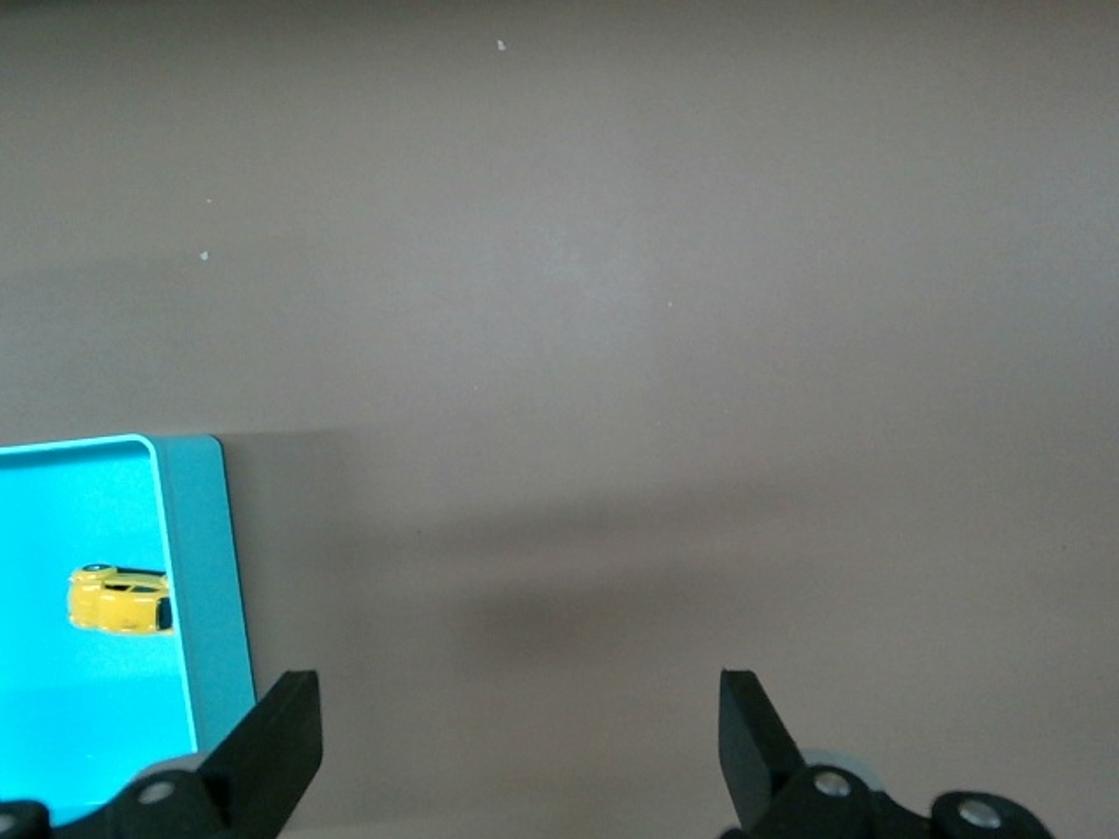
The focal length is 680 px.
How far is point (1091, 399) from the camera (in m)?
0.53
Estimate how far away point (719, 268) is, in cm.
52.7
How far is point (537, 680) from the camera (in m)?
0.56
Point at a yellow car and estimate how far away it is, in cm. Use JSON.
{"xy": [126, 602], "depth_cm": 51.5}
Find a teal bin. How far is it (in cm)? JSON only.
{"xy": [98, 707], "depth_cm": 56.1}
